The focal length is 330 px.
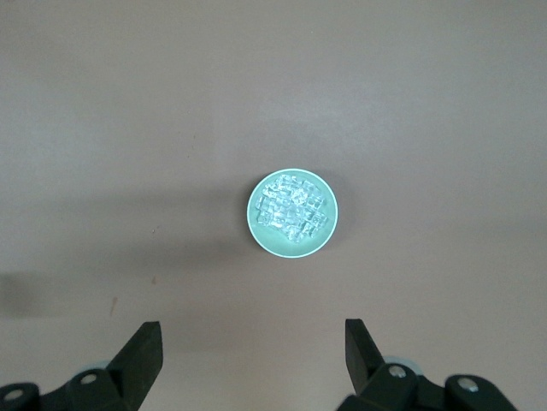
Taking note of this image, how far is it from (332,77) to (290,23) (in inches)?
4.03

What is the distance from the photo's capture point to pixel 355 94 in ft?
1.688

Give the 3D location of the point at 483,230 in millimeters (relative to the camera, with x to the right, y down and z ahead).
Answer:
(351, 40, 553)

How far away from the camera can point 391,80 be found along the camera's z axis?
511 millimetres

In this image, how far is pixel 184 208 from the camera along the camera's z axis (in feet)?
1.775

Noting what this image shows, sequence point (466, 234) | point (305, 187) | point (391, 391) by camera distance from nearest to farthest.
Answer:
1. point (391, 391)
2. point (305, 187)
3. point (466, 234)

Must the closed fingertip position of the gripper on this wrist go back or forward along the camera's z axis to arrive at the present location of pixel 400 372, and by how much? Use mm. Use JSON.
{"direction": "back", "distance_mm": 60}

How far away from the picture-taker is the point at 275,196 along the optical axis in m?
0.511

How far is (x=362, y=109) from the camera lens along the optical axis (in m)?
0.518

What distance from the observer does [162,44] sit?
1.636 ft

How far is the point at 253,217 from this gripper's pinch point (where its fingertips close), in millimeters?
340

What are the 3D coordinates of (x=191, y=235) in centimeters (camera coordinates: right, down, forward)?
(-14.0, 4.8, 54.9)

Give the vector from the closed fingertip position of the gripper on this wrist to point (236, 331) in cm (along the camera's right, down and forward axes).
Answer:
(-5.8, 15.9, 41.4)

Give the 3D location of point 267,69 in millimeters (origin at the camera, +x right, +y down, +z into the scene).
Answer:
(-13, -210, 507)

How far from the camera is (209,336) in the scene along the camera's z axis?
57.9cm

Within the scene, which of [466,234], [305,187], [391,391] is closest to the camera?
[391,391]

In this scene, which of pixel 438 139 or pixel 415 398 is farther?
pixel 438 139

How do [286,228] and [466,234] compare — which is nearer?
[286,228]

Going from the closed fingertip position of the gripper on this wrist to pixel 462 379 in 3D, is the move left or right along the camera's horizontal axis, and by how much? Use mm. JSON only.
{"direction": "right", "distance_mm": 67}

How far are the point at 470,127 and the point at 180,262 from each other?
1.710 ft

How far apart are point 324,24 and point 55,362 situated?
2.390 feet

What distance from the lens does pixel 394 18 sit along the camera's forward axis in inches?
19.55

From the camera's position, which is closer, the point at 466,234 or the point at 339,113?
the point at 339,113

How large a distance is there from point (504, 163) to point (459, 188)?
0.083m

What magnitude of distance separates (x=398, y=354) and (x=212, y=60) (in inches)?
23.24

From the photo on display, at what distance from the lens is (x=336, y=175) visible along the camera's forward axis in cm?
53.5

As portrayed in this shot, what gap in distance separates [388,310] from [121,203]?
0.487m
